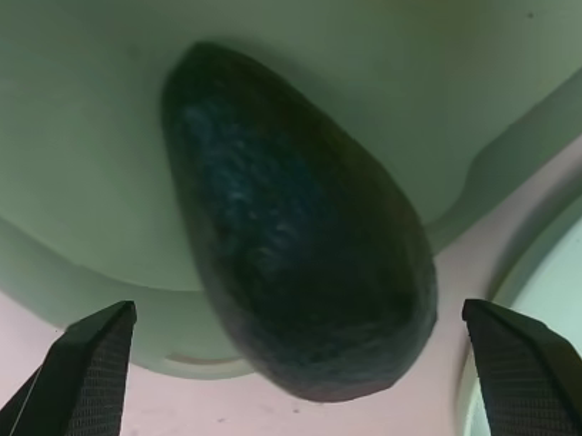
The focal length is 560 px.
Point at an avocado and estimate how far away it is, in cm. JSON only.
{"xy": [300, 257], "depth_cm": 11.4}
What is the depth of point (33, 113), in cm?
14.2
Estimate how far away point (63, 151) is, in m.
0.148
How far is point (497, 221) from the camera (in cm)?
19.0
